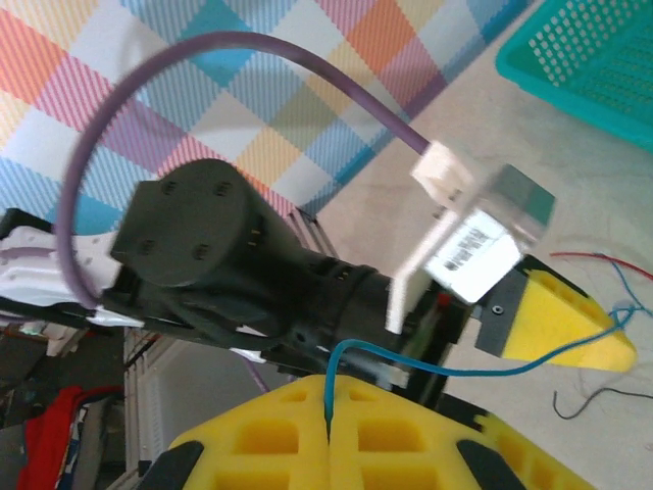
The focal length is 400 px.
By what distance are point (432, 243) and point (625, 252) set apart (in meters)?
0.369

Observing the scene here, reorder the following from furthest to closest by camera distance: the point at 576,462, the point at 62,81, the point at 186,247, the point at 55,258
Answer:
the point at 62,81 → the point at 576,462 → the point at 55,258 → the point at 186,247

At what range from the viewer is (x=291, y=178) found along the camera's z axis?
725mm

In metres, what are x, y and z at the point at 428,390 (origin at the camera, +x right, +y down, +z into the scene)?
(0.046, 0.062, 0.172)

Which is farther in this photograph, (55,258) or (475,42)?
(475,42)

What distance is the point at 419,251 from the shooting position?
148mm

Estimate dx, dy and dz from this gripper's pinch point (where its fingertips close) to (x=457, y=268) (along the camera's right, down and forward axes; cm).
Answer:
(4.7, -2.7, 5.0)

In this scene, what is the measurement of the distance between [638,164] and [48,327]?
1381 mm

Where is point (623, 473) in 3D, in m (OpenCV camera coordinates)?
(0.257, 0.192, 0.338)

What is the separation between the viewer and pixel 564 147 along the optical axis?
1.577 feet

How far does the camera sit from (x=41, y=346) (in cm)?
345.4

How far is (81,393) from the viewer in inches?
54.72

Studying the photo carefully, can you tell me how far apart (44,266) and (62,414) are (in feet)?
4.341

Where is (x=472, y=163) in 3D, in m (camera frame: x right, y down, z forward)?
(0.061, -0.033, 0.160)

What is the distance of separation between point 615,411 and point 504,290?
248mm

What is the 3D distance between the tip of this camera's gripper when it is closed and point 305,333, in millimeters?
110

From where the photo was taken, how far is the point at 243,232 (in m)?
0.147

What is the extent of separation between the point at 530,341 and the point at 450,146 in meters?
0.126

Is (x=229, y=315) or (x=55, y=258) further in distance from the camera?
(x=55, y=258)

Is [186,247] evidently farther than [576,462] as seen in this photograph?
No

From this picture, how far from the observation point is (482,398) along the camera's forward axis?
0.431 metres

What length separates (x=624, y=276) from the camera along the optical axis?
39.1 cm

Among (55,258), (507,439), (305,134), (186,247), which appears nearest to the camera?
(507,439)

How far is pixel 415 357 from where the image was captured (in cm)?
17.2

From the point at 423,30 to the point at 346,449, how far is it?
0.700 metres

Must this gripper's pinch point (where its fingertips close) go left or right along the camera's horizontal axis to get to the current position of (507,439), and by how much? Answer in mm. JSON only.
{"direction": "right", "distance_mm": 58}

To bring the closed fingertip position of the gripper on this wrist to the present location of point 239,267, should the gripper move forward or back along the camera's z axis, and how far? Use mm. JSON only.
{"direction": "forward", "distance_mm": 57}
